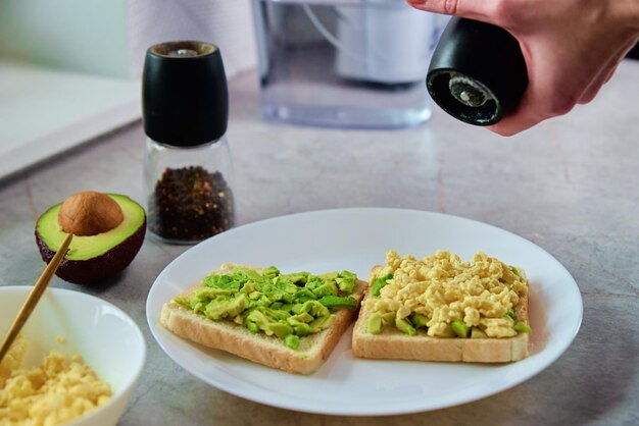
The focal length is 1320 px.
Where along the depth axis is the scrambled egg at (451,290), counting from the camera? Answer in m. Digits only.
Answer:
0.788
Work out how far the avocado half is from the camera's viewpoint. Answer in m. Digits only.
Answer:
0.881
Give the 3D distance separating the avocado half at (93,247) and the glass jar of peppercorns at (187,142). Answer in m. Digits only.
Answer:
0.109
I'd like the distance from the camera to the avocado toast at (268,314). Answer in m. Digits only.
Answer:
0.805
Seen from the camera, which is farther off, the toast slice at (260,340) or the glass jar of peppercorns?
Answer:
glass jar of peppercorns
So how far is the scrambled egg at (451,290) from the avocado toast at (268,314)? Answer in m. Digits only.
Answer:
0.112
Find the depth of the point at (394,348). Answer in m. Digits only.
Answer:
0.788
